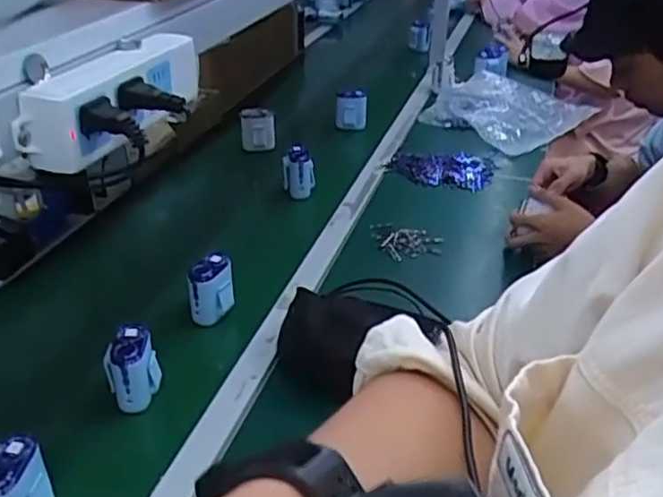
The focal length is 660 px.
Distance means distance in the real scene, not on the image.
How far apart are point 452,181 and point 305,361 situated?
0.633 meters

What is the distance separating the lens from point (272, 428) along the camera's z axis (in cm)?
75.7

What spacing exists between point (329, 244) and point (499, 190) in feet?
1.292

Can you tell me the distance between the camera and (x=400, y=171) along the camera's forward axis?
4.321 ft

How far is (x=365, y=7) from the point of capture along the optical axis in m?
2.515

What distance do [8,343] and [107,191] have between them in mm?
319

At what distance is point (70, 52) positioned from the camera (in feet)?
1.391

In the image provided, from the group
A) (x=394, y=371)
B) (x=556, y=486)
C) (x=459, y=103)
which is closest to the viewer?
(x=556, y=486)

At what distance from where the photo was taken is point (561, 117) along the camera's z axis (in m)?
1.513

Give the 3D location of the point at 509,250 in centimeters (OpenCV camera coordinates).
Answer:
(28.3, 0.3, 107.1)

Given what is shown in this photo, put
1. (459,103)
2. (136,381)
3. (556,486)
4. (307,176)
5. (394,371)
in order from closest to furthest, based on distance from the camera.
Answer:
(556,486), (394,371), (136,381), (307,176), (459,103)

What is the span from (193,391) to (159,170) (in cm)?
53.8

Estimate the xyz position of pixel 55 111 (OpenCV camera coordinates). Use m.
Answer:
(-0.166, -0.083, 0.392)

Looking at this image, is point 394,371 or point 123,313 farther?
point 123,313

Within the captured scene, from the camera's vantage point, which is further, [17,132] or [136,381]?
[136,381]

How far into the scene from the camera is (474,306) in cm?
104.2

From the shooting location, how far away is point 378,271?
3.446 ft

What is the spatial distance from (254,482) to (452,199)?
1.090 meters

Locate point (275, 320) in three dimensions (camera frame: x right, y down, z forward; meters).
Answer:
(-0.077, 0.098, 0.907)

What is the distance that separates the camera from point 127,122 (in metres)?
0.409

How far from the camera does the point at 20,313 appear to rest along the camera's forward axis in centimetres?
99.6

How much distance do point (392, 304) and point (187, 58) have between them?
0.468 meters

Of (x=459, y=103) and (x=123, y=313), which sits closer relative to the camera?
(x=123, y=313)
